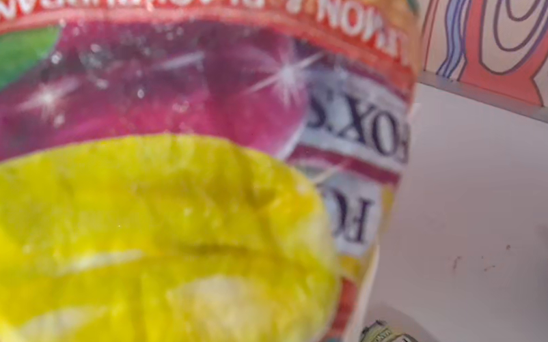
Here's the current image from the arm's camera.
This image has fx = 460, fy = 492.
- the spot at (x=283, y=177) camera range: 6.4 cm
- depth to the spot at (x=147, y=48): 5.9 cm
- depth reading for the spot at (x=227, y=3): 6.4 cm
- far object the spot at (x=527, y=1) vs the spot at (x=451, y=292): the spot at (x=527, y=1)
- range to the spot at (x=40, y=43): 5.6 cm
